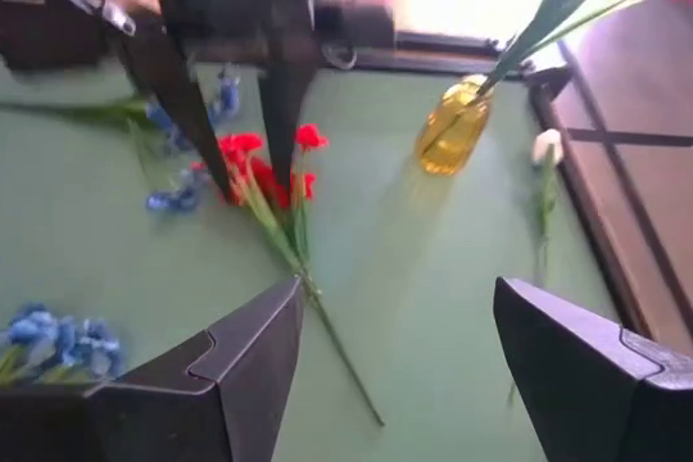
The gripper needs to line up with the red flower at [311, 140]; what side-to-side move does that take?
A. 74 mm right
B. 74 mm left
B
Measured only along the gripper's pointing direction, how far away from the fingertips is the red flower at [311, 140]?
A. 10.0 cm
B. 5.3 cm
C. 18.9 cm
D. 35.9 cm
D
